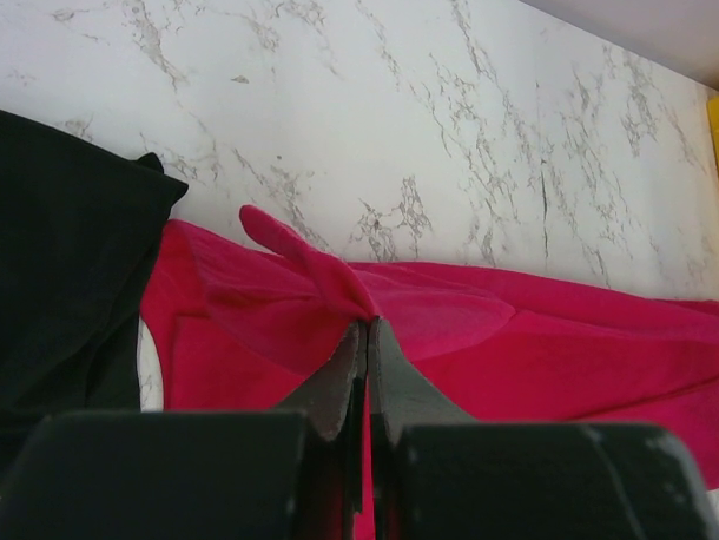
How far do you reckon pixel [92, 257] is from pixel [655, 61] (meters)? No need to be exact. 0.66
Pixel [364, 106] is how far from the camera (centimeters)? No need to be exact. 38
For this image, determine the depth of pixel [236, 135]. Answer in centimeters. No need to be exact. 33
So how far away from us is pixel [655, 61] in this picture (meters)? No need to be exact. 0.57
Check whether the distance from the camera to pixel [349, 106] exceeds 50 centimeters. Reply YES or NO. NO.
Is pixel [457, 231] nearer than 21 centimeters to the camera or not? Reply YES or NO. NO.
